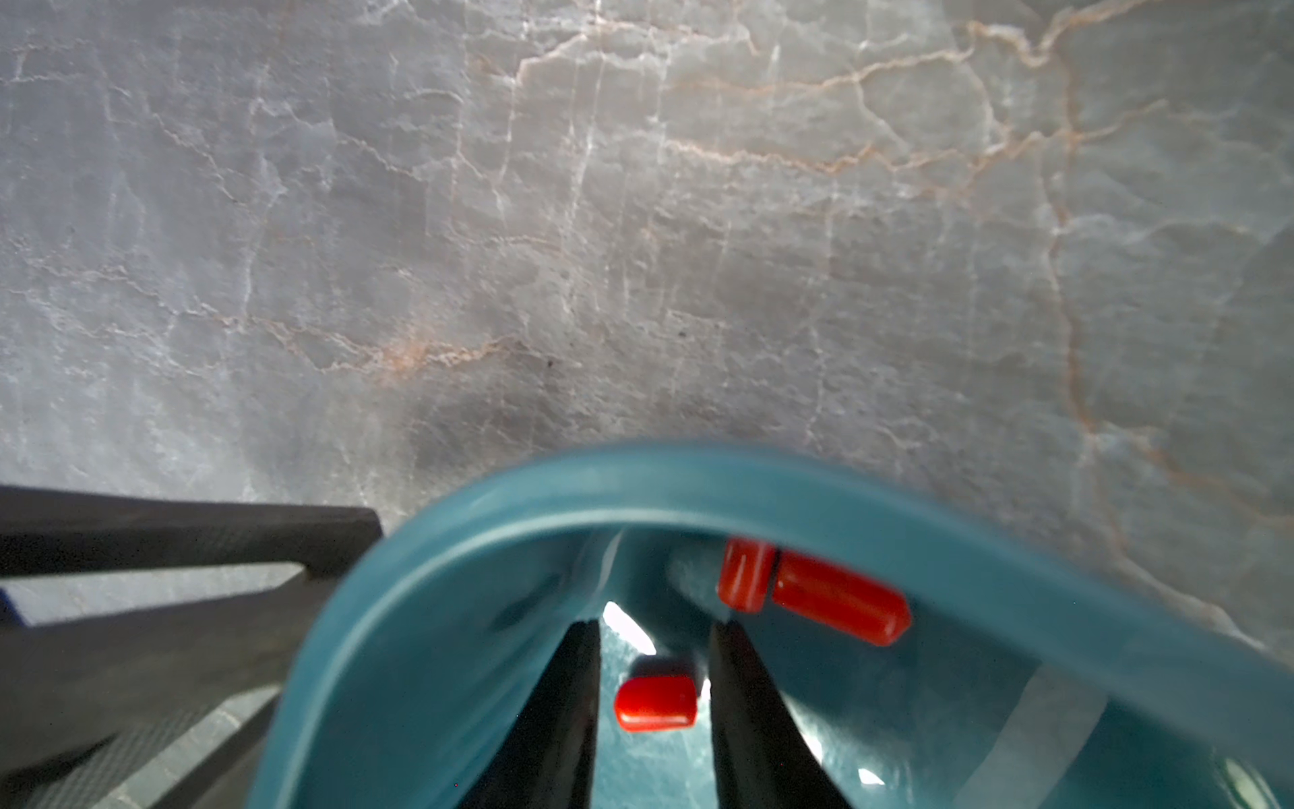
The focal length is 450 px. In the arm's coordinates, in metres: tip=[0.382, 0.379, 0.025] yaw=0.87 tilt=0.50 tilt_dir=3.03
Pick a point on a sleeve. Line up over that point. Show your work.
Sleeve: pixel (656, 703)
Going straight down, the gripper lands at: (664, 625)
Error right in the picture ≈ -0.001 m
Error up in the picture ≈ -0.016 m
Picture right, in the arm's axes = (cos(yaw), sin(yaw)) = (cos(0.87), sin(0.87)) = (0.645, 0.764)
Picture up, in the arm's axes = (-sin(yaw), cos(yaw)) = (-0.764, 0.645)
Move = error right × picture right + error up × picture up = -0.001 × (0.645, 0.764) + (-0.016) × (-0.764, 0.645) = (0.012, -0.011) m
Goal = tip + move = (0.382, 0.379) + (0.012, -0.011) = (0.394, 0.368) m
Length of the move = √(0.012² + (-0.011)²) = 0.016 m
Lined up to begin with (within 0.02 m)? 0.016 < 0.02, so yes
